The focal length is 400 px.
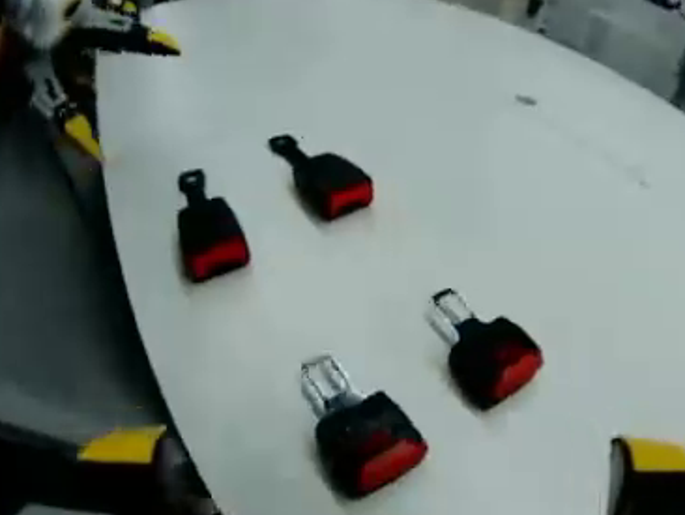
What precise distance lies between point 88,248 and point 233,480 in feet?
0.82

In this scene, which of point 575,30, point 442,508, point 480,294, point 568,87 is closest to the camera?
point 442,508

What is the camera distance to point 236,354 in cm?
24.9

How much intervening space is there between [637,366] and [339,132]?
0.40 meters

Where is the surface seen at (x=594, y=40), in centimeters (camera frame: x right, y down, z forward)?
(173.0, -155.5, 205.7)

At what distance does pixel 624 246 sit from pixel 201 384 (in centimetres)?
40.8

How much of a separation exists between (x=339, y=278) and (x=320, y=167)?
112 mm

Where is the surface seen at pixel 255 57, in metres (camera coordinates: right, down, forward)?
(-0.169, -0.378, 0.669)

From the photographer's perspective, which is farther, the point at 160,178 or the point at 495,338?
the point at 160,178

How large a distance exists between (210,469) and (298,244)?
7.34 inches

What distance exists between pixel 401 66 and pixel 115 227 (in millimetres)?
542

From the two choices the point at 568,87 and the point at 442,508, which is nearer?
the point at 442,508

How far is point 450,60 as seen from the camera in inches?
27.46

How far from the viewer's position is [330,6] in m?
1.06

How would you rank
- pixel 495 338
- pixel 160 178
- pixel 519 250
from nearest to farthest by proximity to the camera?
1. pixel 495 338
2. pixel 519 250
3. pixel 160 178

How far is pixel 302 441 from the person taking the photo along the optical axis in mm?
210

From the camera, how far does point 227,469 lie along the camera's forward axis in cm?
19.5

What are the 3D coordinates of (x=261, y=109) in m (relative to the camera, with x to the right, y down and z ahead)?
(-0.111, -0.197, 0.496)

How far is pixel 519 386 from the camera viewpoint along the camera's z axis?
223mm

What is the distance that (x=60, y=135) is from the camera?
0.31m

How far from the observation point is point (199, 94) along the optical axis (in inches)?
21.36

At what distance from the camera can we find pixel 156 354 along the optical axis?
24.4cm

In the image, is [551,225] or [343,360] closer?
[343,360]
